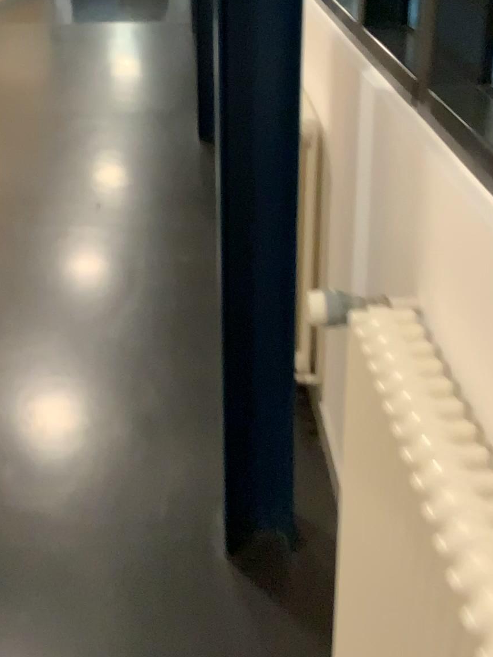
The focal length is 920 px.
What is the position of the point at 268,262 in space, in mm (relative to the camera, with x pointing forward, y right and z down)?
(1803, 43, -130)

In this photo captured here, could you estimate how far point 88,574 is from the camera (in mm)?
2074

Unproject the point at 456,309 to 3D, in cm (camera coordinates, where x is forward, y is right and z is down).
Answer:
(119, 27, -2)

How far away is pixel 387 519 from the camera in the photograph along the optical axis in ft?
3.75

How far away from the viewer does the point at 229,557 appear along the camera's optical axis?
2.12 m

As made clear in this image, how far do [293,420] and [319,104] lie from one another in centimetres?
103

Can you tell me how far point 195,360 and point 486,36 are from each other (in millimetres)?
1724

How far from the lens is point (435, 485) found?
3.18 ft

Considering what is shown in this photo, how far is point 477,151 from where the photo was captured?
1144 mm

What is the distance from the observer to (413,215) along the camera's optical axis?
1.46 m

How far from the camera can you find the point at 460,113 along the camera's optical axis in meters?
1.29

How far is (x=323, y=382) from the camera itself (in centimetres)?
220

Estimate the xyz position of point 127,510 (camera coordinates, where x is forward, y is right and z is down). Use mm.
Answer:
(2259, -288, 435)

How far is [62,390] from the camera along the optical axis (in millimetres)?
2732

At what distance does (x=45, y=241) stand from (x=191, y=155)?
115cm

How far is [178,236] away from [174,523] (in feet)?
5.70

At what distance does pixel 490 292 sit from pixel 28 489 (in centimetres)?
158
